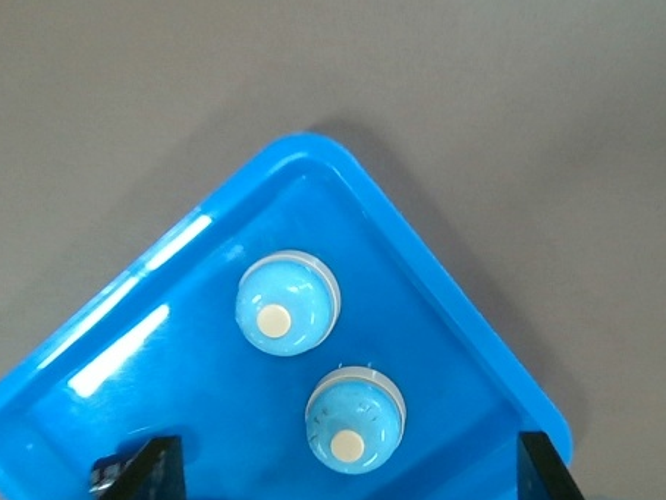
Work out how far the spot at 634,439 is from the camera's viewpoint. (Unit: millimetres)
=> 349 mm
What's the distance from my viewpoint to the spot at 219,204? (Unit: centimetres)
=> 33.2 cm
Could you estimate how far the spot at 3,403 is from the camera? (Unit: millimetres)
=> 386 mm
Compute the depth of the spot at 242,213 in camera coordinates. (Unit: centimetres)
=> 34.8 cm
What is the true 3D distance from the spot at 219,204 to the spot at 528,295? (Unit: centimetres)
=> 19.4 cm
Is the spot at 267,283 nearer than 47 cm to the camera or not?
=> yes
